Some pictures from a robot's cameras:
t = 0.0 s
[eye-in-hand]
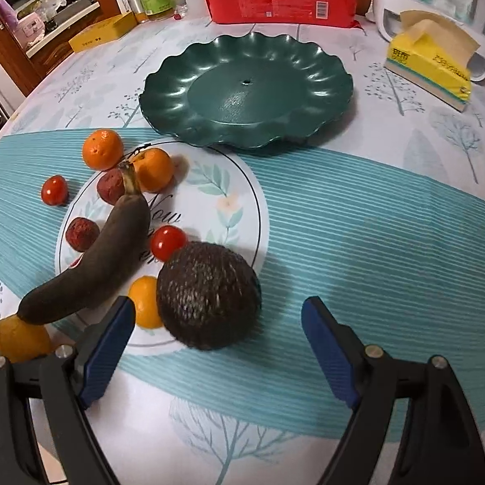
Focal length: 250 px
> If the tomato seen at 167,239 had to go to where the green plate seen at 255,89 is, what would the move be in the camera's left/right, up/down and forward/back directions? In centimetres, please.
7.6 right, 16.3 up, 7.7 forward
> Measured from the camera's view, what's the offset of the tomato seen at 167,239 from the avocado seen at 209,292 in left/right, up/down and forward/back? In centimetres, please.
3.0 left, 2.4 up, 5.1 forward
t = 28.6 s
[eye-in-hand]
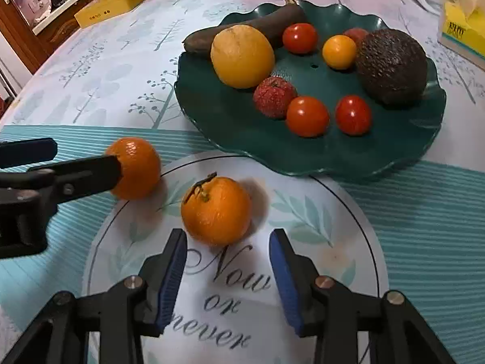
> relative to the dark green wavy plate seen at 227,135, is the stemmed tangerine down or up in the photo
down
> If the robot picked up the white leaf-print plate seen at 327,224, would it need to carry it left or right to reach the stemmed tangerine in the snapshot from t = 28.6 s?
left
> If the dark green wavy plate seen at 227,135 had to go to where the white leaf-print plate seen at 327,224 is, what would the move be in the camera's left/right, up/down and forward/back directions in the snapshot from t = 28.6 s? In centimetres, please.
6.0 right, 5.5 down, 2.6 back
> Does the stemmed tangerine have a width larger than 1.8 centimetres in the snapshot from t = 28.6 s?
yes
